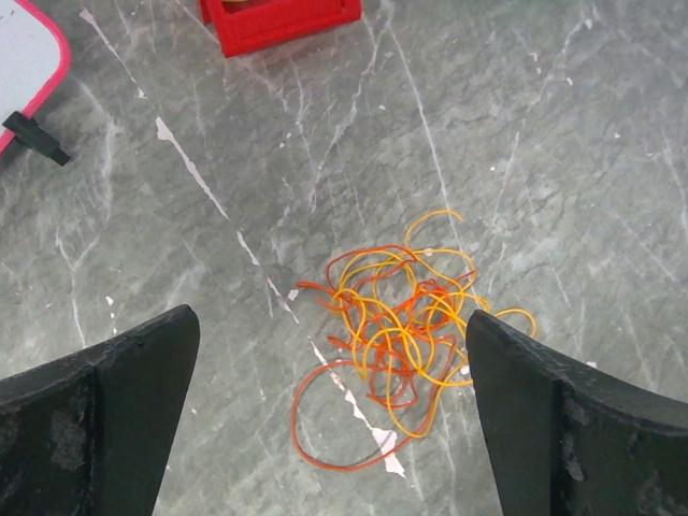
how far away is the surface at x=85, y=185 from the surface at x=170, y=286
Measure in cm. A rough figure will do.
10 centimeters.
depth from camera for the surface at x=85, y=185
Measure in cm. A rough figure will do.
34 centimeters.
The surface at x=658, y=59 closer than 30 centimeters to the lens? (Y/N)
N.
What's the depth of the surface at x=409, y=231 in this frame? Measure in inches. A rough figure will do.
15 inches.
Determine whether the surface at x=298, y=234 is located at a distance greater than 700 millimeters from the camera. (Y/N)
N.
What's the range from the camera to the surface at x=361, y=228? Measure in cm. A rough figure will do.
37 centimeters.
